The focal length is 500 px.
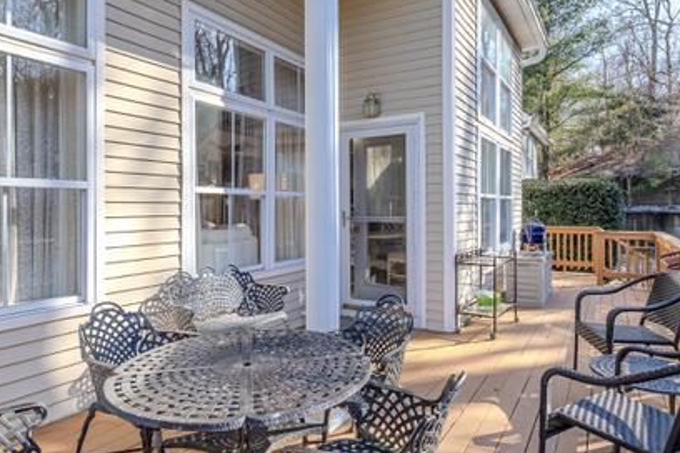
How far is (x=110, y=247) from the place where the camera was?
11.4 feet

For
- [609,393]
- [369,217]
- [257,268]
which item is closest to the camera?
[609,393]

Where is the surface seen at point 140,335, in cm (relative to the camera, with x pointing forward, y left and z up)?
(276, 105, -57)

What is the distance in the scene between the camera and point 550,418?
6.95 feet

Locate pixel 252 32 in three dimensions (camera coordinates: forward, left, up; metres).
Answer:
(4.57, 0.80, 1.78)

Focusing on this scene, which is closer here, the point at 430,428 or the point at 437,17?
the point at 430,428

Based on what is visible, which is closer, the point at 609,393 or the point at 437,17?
the point at 609,393

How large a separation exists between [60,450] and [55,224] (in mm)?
1307

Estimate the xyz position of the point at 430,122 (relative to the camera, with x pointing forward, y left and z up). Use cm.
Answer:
(498, -92, 105)

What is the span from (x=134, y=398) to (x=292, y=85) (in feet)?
13.1

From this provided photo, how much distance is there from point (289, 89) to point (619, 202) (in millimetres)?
8364

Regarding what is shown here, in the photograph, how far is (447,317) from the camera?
506 centimetres

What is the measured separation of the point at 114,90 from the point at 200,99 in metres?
0.76

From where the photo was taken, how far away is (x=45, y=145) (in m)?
3.17

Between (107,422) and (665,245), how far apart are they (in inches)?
247

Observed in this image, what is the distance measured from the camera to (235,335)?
2.44 m

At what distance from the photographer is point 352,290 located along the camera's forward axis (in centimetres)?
567

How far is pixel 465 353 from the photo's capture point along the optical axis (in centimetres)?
440

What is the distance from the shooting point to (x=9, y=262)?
9.92 feet

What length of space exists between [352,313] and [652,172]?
457 inches

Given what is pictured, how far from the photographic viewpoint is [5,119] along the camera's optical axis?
2971 millimetres

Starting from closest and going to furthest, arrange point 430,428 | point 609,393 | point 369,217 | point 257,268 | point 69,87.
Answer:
1. point 430,428
2. point 609,393
3. point 69,87
4. point 257,268
5. point 369,217

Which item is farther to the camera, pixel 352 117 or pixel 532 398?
pixel 352 117
